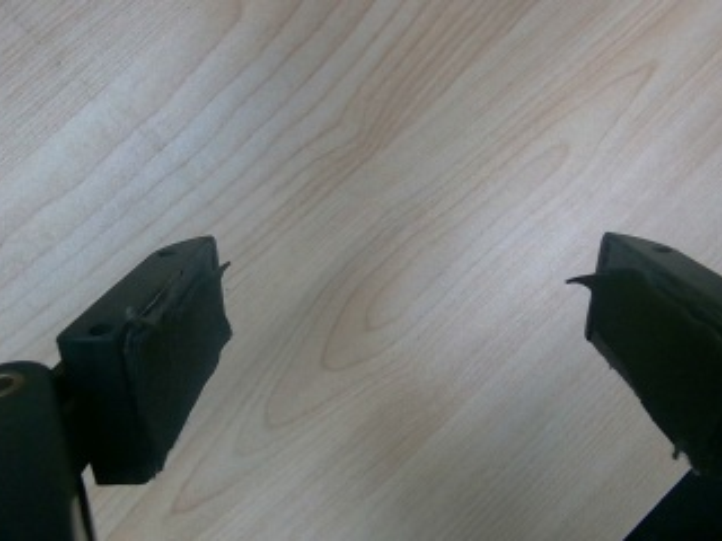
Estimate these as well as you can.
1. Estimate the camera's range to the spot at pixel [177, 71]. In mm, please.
approximately 183 millimeters
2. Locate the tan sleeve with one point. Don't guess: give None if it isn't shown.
None
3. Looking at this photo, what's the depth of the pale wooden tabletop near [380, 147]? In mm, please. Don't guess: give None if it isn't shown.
approximately 187 millimeters
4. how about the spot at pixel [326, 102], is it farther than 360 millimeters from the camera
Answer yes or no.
no
